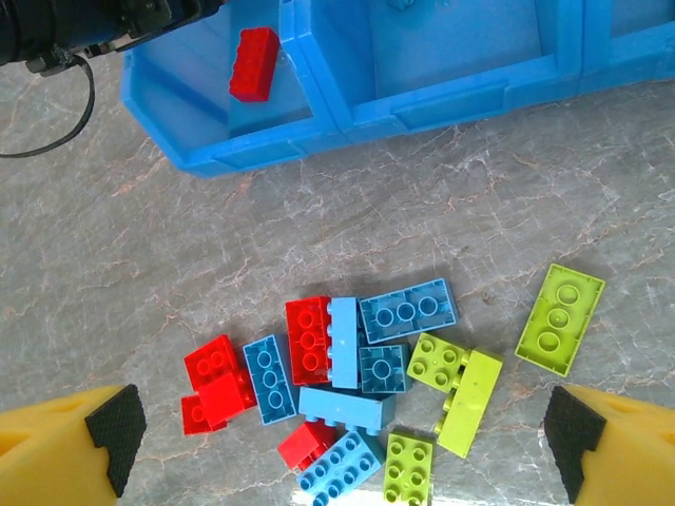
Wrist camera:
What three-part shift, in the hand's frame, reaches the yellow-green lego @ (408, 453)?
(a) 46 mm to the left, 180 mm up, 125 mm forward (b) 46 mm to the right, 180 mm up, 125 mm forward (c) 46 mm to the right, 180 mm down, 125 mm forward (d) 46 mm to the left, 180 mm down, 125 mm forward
(c)
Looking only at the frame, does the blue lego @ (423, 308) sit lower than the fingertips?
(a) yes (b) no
(b)
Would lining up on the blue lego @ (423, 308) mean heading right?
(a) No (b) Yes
(b)
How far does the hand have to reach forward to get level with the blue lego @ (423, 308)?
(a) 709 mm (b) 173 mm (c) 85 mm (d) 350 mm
(b)
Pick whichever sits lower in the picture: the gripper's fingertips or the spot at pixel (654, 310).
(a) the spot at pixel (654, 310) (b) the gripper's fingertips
(b)
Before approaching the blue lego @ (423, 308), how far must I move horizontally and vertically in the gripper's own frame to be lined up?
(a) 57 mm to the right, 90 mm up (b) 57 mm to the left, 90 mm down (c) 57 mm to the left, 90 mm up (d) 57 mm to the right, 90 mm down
(d)
